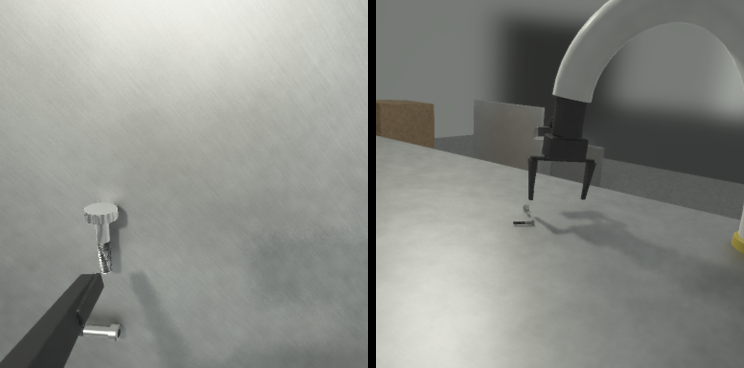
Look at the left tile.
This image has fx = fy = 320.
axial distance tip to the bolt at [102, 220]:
1.8 cm
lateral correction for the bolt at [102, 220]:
left
